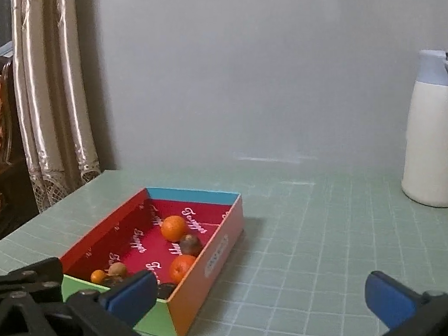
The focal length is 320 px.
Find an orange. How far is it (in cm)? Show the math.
Pixel: (173, 228)
Edges: (164, 237), (183, 218)
Apparent size = √((183 - 164)² + (237 - 218)²) = 27 px
Physical size ≈ 3.9 cm
Distance from the camera = focal length × physical size / apparent size = 320 × 3.9 / 27 = 46.2 cm
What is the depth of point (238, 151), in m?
0.720
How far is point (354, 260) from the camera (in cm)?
40.1
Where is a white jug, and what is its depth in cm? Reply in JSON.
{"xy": [439, 136], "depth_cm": 45.4}
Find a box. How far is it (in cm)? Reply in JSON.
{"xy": [127, 236], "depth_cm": 45.4}
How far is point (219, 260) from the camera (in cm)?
38.6
